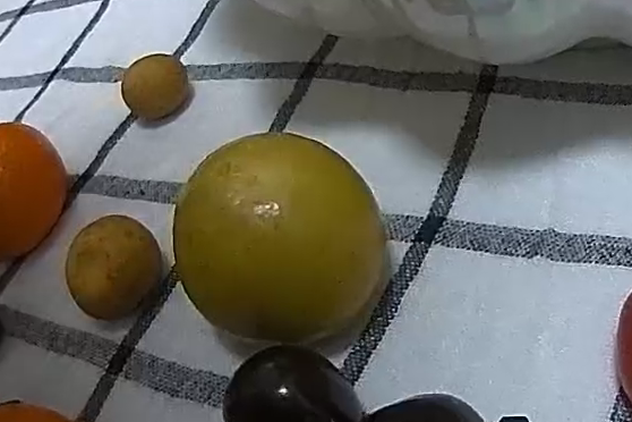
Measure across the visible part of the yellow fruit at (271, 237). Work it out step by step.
True size ≈ 4.6 cm
Opposite edges: (173, 237), (385, 237)
Size in the image = 385 - 173 = 212 px
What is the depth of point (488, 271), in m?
0.166
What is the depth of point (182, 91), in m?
0.223
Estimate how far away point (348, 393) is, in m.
0.137
